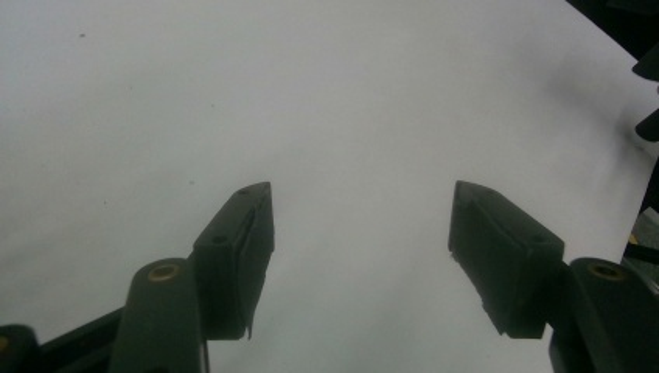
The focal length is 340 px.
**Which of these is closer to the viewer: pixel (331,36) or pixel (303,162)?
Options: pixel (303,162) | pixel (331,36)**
pixel (303,162)

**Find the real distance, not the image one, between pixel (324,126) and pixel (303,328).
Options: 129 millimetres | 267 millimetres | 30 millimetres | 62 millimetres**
129 millimetres

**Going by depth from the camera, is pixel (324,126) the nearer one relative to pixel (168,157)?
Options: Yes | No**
No

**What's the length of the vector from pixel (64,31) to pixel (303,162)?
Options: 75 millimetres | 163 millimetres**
163 millimetres

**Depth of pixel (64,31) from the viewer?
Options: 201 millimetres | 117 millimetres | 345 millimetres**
201 millimetres

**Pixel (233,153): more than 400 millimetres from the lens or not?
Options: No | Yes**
No

